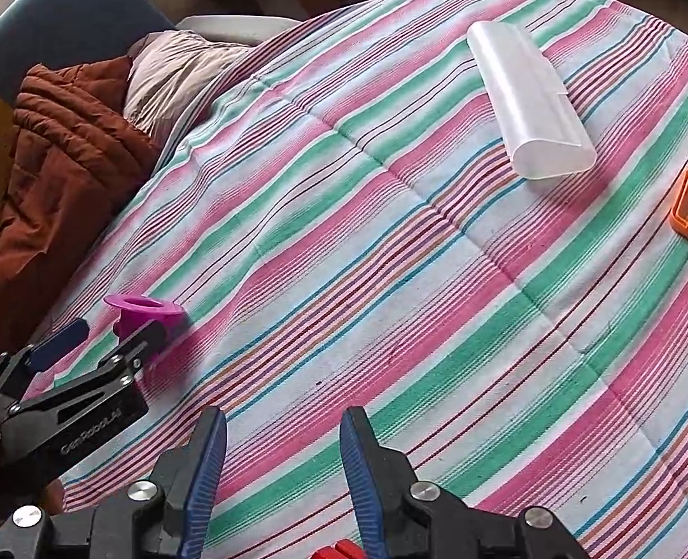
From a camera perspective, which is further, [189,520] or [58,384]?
[58,384]

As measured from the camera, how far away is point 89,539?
0.053 meters

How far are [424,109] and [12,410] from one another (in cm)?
31.4

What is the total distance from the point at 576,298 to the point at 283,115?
0.890ft

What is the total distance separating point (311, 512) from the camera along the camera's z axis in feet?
0.527

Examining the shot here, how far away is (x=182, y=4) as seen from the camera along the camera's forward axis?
0.826m

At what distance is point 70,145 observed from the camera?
345 mm

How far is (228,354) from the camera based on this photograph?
22.0cm

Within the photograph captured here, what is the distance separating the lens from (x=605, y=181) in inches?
7.24

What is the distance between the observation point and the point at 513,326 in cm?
17.0

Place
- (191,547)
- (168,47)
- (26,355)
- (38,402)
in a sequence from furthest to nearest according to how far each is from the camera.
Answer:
(168,47), (26,355), (38,402), (191,547)

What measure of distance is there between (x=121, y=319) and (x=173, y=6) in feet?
3.373

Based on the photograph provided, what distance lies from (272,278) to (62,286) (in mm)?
272

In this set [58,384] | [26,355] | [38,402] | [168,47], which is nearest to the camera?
[38,402]

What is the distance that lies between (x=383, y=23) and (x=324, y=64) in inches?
3.36

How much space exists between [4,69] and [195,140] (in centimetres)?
65.1

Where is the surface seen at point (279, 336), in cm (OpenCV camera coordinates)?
(-3.6, 3.2, 21.7)

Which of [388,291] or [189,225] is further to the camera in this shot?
[189,225]

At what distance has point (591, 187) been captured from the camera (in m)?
0.186

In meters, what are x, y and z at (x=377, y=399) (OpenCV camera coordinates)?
(0.017, 0.056, 0.179)

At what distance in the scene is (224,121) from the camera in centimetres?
35.3

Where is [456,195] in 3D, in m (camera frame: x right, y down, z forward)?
(0.066, -0.048, 0.216)
